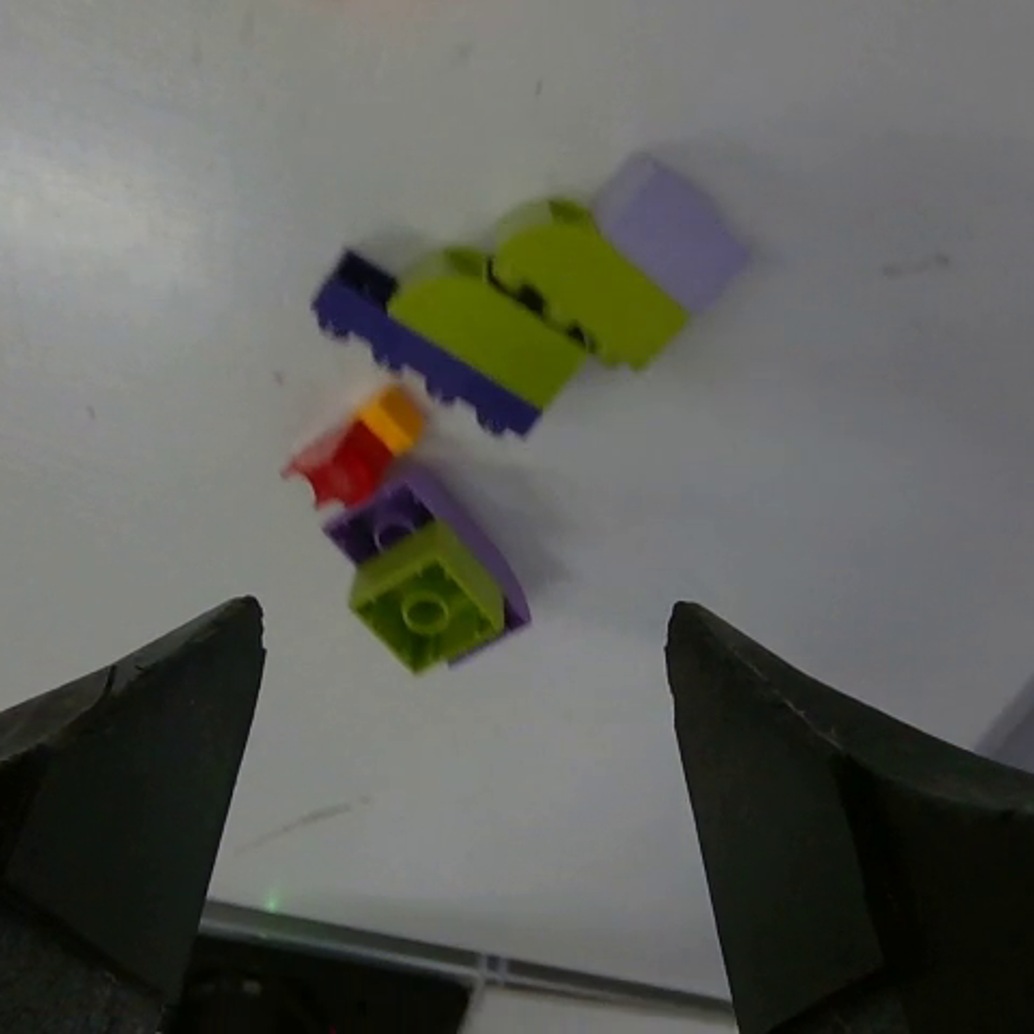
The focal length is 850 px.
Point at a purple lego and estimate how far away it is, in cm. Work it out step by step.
Pixel: (653, 214)
Endpoints: (638, 267), (703, 196)
Size in the image = sqrt((703 - 638)^2 + (267 - 196)^2) = 96 px
True size: about 2.1 cm
Depth = focal length * true size / size in the image = 850 * 2.1 / 96 = 18.6 cm
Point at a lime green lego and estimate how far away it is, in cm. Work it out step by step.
Pixel: (423, 593)
Endpoints: (375, 633), (483, 566)
Size in the image = sqrt((483 - 375)^2 + (633 - 566)^2) = 127 px
True size: about 3.6 cm
Depth = focal length * true size / size in the image = 850 * 3.6 / 127 = 24.1 cm
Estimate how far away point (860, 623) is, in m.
0.289
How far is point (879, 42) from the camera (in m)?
0.200
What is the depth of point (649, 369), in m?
0.243
